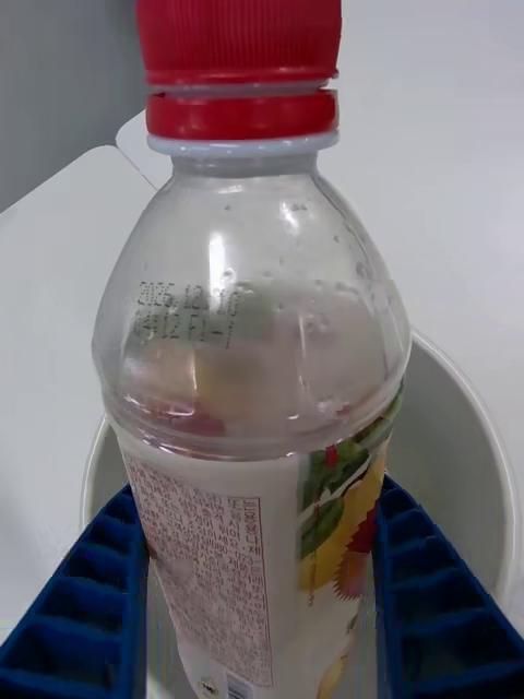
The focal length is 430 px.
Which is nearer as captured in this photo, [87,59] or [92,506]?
[92,506]

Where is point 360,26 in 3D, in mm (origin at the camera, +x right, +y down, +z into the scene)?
(154, -487, 632)

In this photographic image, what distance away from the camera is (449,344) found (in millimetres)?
441

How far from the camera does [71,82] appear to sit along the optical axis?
829 mm

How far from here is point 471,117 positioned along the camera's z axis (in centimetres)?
53.3

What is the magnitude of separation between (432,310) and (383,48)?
1.373 feet

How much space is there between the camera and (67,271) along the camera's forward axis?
569 mm

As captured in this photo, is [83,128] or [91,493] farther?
[83,128]

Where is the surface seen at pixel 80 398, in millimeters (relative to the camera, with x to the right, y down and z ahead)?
(-206, 53, 498)

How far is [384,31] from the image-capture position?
619 millimetres

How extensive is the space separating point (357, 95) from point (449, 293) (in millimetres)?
323

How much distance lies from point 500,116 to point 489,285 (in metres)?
0.237

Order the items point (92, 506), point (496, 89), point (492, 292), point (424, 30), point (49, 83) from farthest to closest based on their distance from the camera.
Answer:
point (49, 83) → point (424, 30) → point (496, 89) → point (492, 292) → point (92, 506)

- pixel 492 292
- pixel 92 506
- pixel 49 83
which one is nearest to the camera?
pixel 92 506

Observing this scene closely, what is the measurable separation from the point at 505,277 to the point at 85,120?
834 mm

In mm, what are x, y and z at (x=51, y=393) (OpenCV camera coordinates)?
(-243, 48, 506)

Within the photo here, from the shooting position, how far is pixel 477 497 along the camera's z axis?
8.03 inches

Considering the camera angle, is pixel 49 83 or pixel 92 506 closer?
pixel 92 506

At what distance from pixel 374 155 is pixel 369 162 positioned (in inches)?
0.48

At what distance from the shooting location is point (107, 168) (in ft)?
2.031

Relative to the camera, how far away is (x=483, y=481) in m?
0.201

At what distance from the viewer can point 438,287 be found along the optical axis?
1.526 ft

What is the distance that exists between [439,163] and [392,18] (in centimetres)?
28.4
